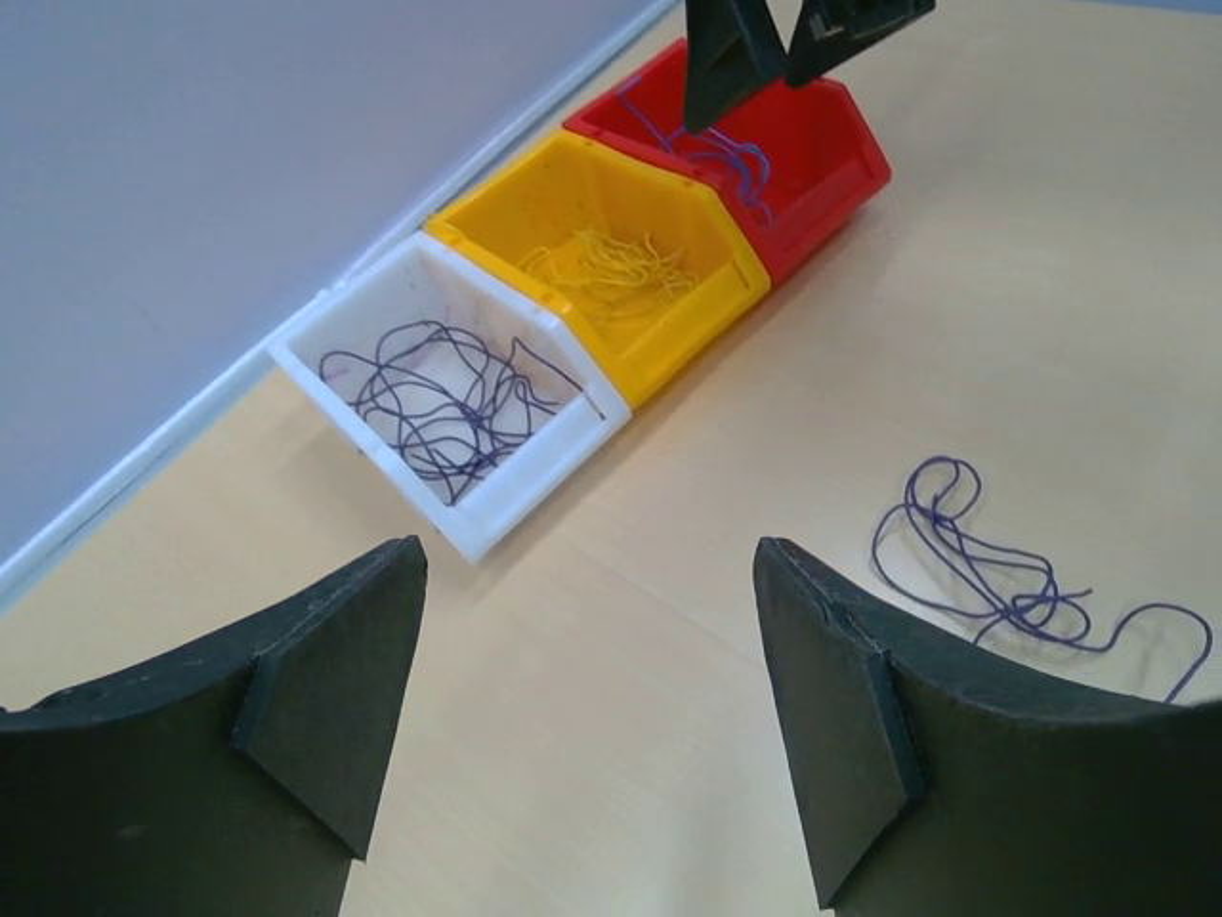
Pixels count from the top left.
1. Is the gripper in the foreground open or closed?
It is open.
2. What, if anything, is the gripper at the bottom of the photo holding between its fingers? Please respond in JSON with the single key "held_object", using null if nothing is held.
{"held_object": null}
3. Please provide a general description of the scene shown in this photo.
Three joined open bins, coloured white, yellow and red, stand in a row on a light wood-toned table beside a pale grey surface. The white bin contains dark string-like strands, the yellow bin contains yellow strands, and the red bin contains blue-purple strands, while a tangled dark purple cord lies on the table to the right. Dark gripper fingers are visible at the lower left and lower right, and another dark, pointed object extends into view at the top.
4. How far is the white bin at (524, 495) from where the picture was taken? Tell me briefly.
39.3 cm from the camera.
5. Please work out how wide the white bin at (524, 495) is. Tell me briefly.
11.9 cm wide.
